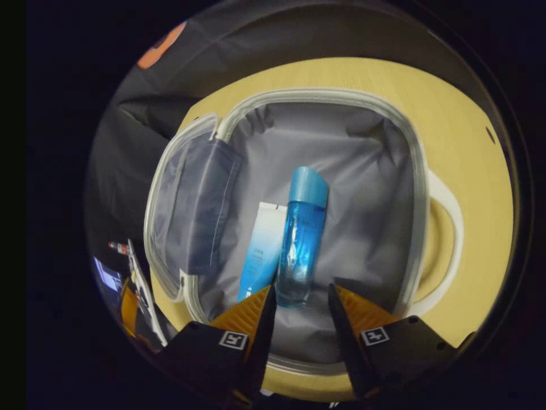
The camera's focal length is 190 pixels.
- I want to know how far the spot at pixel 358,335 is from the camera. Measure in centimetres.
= 5.9
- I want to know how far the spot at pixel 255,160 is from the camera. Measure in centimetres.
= 25.7
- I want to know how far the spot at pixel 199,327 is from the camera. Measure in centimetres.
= 6.6
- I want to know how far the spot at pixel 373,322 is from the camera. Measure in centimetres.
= 6.7
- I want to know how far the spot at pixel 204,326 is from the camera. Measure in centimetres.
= 6.8
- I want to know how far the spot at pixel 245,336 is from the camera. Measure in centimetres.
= 6.2
